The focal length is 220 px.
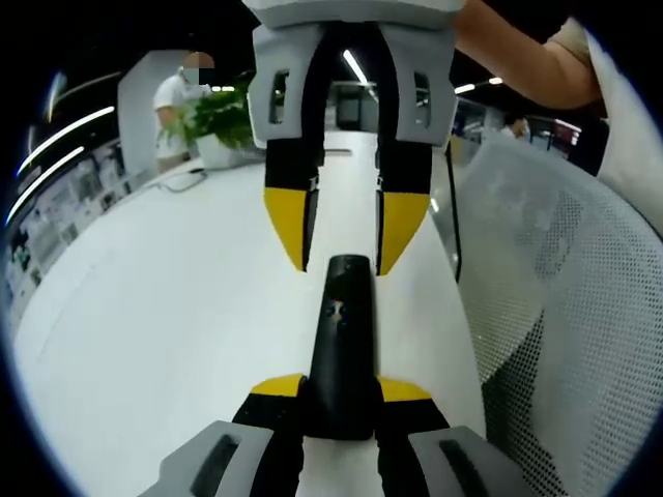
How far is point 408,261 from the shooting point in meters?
0.219

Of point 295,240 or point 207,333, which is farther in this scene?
point 207,333

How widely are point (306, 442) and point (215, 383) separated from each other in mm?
75

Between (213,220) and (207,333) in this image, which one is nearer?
(207,333)

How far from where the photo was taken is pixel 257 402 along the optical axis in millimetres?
72

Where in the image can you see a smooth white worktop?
(155,321)

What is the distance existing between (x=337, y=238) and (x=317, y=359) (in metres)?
0.154

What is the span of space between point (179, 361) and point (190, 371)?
1.5cm

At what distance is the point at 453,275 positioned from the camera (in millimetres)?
201

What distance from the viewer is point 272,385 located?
0.283 ft

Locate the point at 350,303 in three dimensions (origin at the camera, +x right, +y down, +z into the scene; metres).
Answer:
(0.006, 0.028, 0.161)

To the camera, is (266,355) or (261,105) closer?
(261,105)

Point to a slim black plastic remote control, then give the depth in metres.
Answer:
[339,352], 0.130 metres

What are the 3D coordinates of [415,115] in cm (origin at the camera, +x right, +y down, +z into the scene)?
(3.2, -6.5, 7.5)

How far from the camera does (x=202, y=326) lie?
6.12 inches

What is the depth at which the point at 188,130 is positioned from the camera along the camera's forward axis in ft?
1.424

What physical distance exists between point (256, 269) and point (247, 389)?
0.407ft

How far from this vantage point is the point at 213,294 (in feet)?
0.605

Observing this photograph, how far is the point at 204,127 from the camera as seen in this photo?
445 mm
